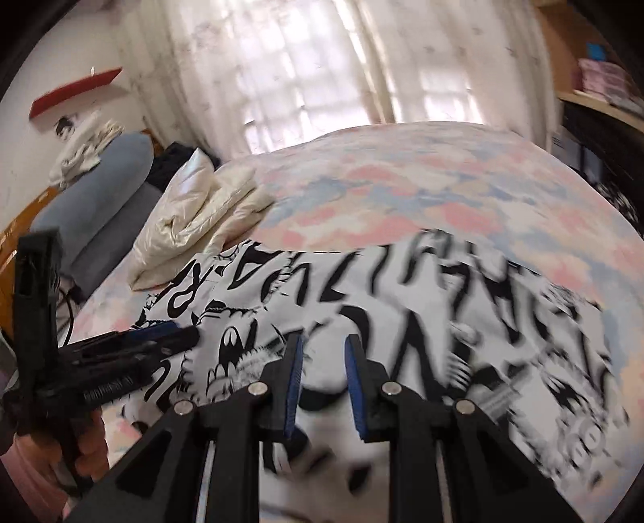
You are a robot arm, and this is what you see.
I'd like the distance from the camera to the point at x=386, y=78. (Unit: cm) 86.5cm
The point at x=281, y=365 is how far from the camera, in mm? 92mm
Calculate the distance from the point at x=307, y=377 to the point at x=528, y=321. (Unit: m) 0.224m
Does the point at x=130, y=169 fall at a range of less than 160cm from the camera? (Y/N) Y
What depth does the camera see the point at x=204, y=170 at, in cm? 43.0cm
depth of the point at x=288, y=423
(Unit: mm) 69mm
